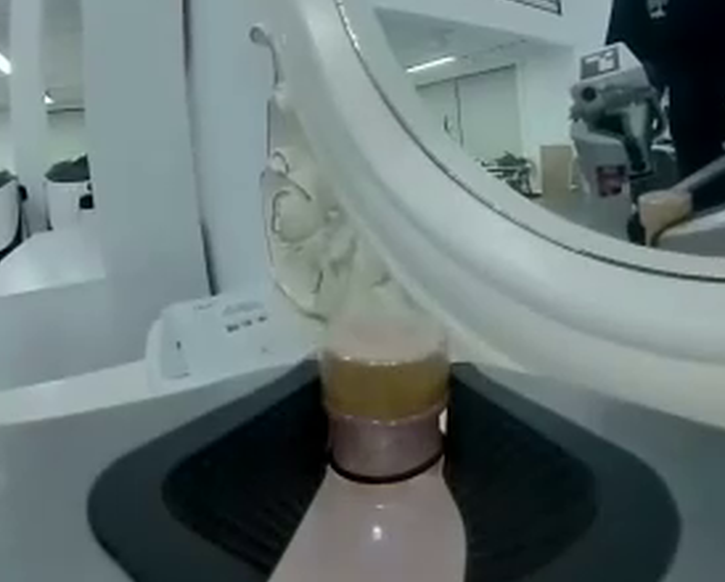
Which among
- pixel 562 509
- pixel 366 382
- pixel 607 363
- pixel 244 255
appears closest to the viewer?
pixel 562 509

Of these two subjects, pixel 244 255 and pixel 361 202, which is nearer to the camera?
pixel 361 202

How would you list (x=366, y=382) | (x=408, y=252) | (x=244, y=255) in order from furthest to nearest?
(x=244, y=255) > (x=408, y=252) > (x=366, y=382)

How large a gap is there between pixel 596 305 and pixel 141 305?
104.4 cm

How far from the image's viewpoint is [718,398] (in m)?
0.09

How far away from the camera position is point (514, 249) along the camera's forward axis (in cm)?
15.5

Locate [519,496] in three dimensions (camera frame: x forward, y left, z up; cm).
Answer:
(7.9, -3.1, -4.4)

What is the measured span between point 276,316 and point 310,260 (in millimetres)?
73

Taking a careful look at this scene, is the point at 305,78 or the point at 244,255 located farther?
the point at 244,255

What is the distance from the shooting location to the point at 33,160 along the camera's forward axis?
2.17 meters

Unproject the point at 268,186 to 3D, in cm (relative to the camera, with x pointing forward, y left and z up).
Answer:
(35.3, 8.7, 9.2)

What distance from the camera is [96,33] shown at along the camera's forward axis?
701 mm

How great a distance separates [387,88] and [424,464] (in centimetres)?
20.3

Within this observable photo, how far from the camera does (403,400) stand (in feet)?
0.32

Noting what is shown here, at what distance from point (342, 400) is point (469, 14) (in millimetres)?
4297

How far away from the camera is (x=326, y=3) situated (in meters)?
0.23

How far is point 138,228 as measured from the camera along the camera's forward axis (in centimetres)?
90.0

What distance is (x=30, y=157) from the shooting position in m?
2.15

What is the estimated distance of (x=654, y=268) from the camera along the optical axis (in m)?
0.12

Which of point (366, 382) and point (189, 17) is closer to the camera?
point (366, 382)

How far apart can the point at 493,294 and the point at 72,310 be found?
3.472ft

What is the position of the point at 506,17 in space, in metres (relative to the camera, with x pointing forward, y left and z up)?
(3.415, -1.549, 2.870)

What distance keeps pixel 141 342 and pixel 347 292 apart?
905 millimetres
